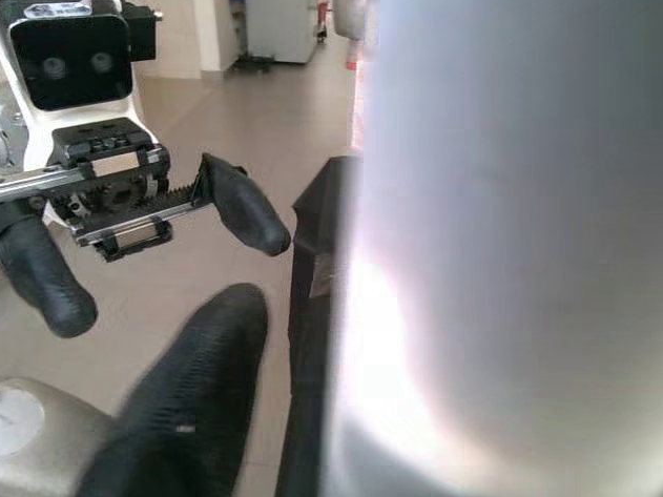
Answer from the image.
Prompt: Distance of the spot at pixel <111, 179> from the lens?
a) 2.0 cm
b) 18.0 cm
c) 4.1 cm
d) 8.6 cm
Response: b)

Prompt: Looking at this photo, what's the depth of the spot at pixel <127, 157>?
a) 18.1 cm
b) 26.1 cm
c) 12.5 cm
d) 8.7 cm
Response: a)

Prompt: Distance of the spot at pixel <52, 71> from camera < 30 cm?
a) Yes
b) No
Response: a)

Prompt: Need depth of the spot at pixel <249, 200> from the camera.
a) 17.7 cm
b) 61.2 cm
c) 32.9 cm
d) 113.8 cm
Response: a)

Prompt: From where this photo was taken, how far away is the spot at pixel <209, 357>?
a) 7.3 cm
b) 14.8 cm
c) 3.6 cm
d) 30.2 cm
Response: a)

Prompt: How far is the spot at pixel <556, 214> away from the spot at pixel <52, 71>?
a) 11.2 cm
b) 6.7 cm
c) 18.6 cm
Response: c)

